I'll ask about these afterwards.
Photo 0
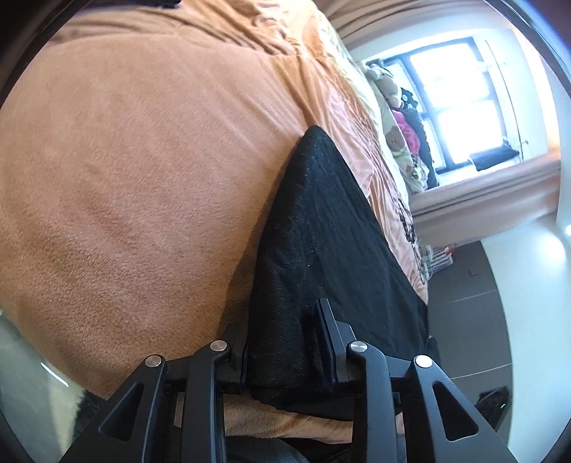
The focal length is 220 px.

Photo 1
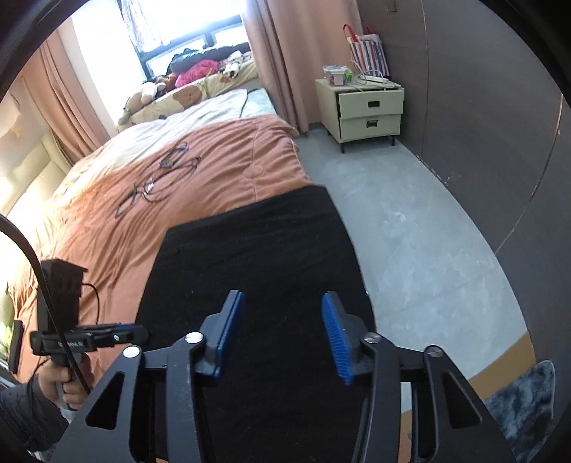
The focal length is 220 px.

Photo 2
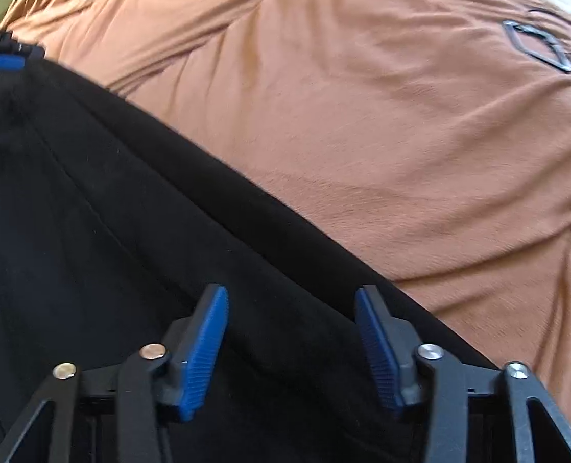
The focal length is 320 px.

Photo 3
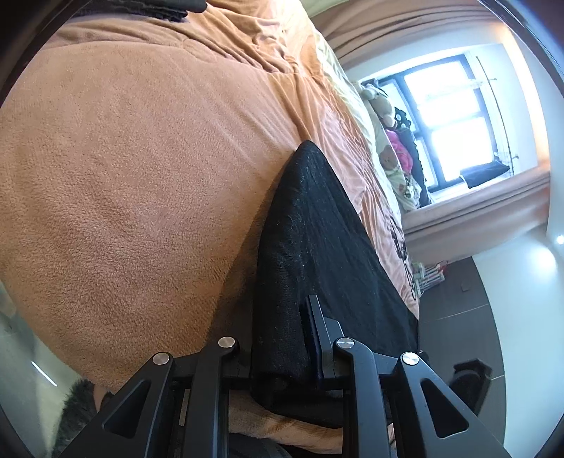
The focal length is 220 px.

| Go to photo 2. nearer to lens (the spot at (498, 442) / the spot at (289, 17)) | the spot at (498, 442) |
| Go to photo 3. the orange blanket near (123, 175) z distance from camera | 81 mm |
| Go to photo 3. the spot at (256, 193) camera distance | 172 mm |
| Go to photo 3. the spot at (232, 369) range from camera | 66 mm |
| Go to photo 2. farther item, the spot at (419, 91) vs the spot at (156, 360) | the spot at (419, 91) |
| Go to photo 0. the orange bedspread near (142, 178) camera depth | 85 mm |
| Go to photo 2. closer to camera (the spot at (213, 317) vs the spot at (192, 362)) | the spot at (192, 362) |
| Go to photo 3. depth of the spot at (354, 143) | 738 mm |
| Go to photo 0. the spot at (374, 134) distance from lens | 808 mm |
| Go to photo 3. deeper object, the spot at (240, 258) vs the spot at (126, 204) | the spot at (240, 258) |
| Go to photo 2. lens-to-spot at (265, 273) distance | 173 mm |
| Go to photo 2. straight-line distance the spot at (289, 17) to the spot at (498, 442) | 426 mm |
